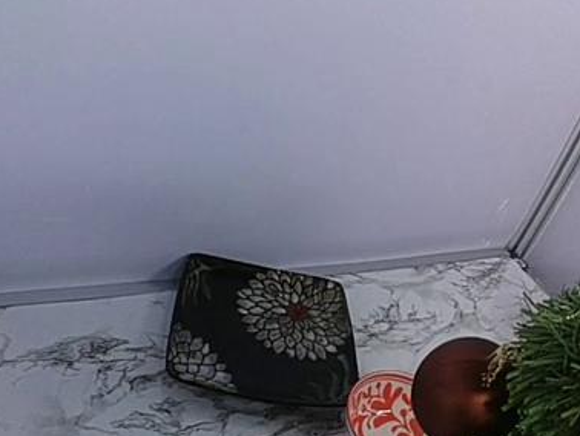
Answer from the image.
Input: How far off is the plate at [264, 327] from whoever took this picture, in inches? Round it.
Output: 22 in.
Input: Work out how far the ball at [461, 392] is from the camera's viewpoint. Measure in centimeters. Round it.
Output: 19 cm.
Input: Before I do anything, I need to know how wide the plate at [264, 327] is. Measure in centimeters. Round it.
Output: 20 cm.
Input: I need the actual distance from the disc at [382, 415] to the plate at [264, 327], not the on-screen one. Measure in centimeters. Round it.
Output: 16 cm.
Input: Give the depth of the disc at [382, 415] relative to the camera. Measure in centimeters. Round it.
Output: 49 cm.
